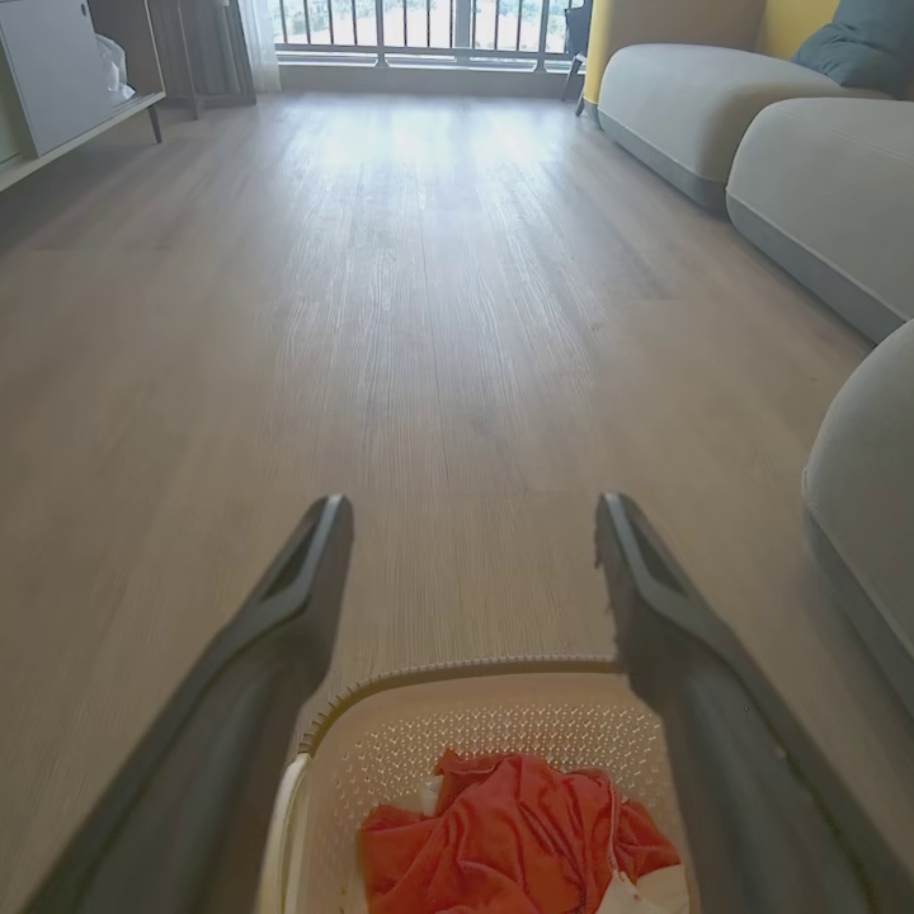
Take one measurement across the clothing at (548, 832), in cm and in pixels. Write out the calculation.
Real span ≈ 22.2 cm
Opposite edges: (361, 832), (660, 832)
Span in the image = 660 - 361 = 299 px
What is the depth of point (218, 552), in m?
0.734
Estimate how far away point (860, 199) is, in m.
1.155
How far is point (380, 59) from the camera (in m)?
3.214
